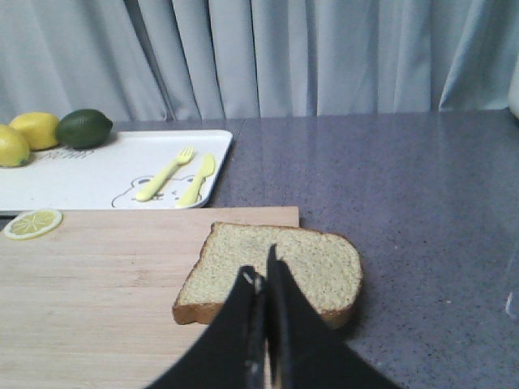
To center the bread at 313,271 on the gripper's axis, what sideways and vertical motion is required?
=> It's 42 mm right and 112 mm down.
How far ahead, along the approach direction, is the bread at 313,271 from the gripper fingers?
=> It's 187 mm.
